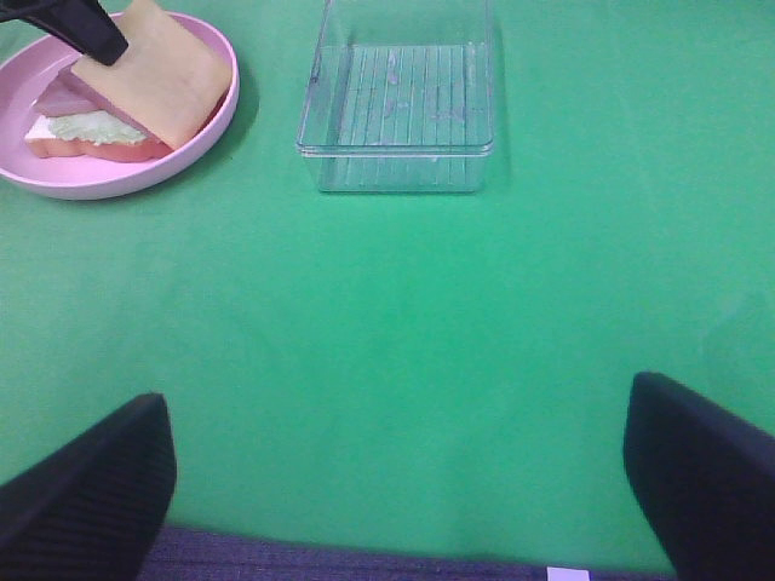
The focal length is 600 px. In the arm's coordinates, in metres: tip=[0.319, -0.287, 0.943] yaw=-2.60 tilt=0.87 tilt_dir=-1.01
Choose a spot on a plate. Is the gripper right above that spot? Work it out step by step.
Plate: at (65, 178)
Where the gripper would land: (386, 533)
Gap right in the image ≈ -0.235 m
Gap up in the image ≈ 0.245 m
Image right, in the arm's axes = (cos(yaw), sin(yaw)) = (cos(-2.60), sin(-2.60)) = (-0.857, -0.516)
Image up, in the arm's axes = (-sin(yaw), cos(yaw)) = (0.516, -0.857)
Move = gap right × image right + gap up × image up = -0.235 × (-0.857, -0.516) + 0.245 × (0.516, -0.857) = (0.328, -0.089) m
New position = tip + move = (0.319, -0.287) + (0.328, -0.089) = (0.647, -0.376) m
Length of the move = √(0.328² + (-0.089)²) = 0.340 m
Lined up (within 0.02 m)? 0.340 ≥ 0.02, so no
